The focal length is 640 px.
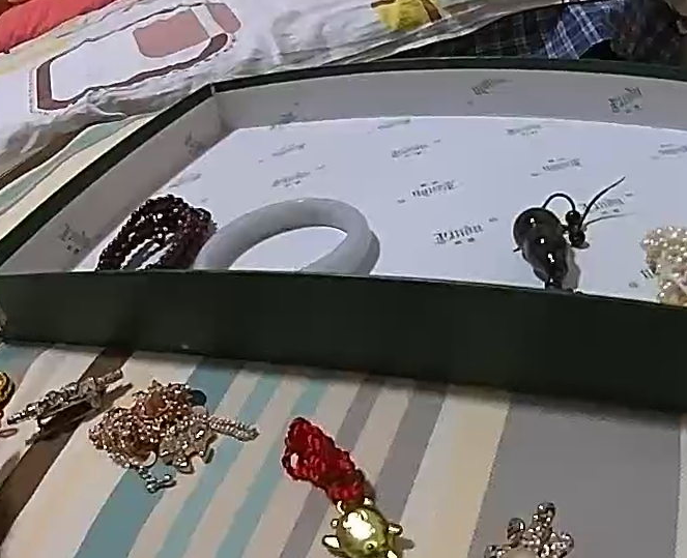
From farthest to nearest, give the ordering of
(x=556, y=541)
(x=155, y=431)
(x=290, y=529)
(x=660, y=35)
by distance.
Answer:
(x=660, y=35) → (x=155, y=431) → (x=290, y=529) → (x=556, y=541)

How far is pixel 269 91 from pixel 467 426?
0.283 metres

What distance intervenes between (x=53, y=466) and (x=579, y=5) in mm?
831

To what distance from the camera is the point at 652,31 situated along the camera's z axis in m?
0.835

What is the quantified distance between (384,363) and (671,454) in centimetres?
8.2

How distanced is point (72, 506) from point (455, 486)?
11.2 cm

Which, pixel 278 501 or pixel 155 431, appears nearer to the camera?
pixel 278 501

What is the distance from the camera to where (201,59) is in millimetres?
699

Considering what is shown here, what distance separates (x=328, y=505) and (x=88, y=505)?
7.5 centimetres

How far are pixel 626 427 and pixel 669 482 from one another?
0.021 m

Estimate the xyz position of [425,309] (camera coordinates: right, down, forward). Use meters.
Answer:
(0.020, 0.007, 0.157)

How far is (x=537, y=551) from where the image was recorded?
0.343 feet

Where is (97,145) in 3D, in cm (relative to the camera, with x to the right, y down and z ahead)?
(-19.9, -11.5, 47.9)

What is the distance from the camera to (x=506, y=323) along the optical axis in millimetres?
150

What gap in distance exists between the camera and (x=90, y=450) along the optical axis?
18.5 cm

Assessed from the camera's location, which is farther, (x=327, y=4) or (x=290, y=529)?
(x=327, y=4)

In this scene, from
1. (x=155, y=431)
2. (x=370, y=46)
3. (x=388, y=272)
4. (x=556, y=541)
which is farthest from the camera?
(x=370, y=46)

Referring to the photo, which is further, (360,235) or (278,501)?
(360,235)

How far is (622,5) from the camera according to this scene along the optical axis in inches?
29.41

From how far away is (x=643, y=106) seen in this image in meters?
0.292

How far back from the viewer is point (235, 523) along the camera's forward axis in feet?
0.487

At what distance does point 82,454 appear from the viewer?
0.184 metres

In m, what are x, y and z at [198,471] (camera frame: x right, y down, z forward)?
(-0.041, 0.050, 0.166)
